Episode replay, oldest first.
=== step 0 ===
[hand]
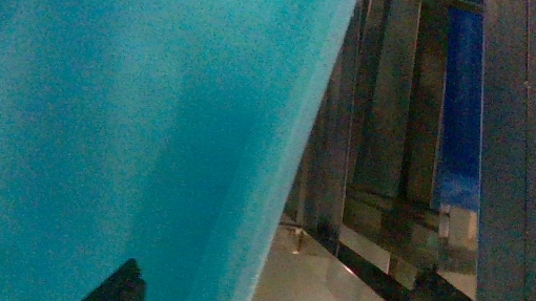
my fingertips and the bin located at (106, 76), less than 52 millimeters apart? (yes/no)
No
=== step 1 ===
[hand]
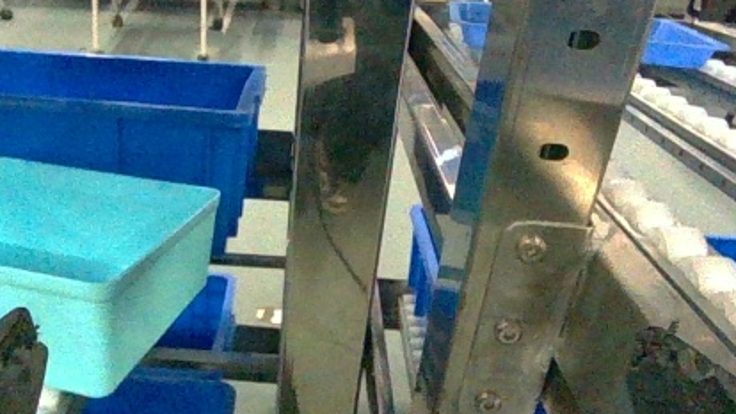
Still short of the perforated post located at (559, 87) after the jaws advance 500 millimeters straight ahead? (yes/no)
No
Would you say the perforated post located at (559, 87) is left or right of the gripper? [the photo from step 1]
right
